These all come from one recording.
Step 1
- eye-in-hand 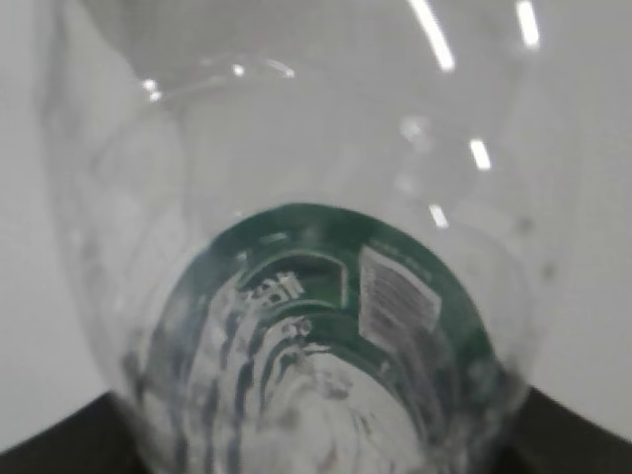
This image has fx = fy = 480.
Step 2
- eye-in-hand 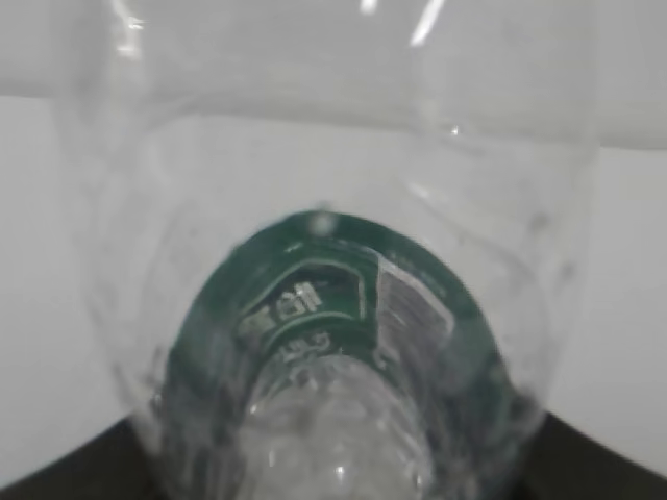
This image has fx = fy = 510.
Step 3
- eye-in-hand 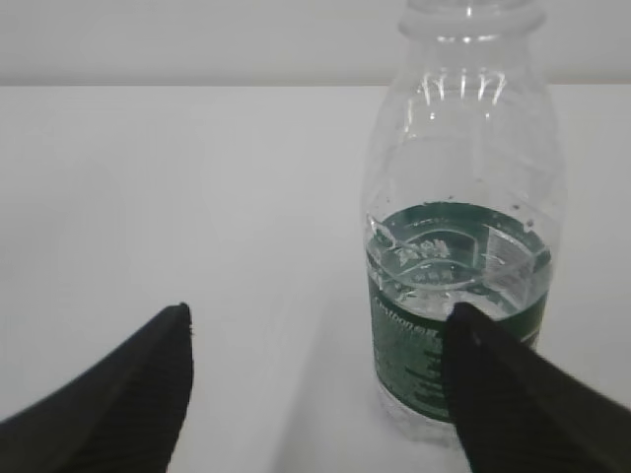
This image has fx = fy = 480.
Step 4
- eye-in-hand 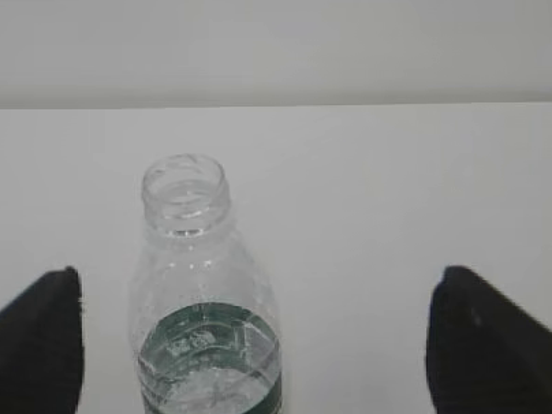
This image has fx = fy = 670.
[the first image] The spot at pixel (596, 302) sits 0.287 m from the camera.
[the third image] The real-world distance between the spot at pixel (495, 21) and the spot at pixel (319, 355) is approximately 0.345 m.
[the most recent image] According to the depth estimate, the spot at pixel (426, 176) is 0.478 m from the camera.
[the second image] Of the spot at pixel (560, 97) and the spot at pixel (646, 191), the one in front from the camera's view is the spot at pixel (646, 191).
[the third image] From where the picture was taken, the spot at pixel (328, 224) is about 0.309 m away.
